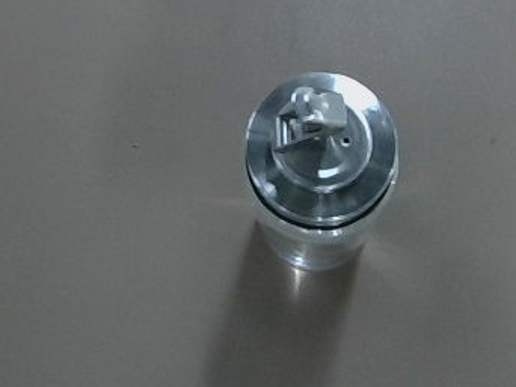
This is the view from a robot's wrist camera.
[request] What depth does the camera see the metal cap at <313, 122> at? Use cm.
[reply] It's about 19.1cm away.
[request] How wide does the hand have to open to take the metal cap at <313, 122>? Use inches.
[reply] Maybe 1.9in.
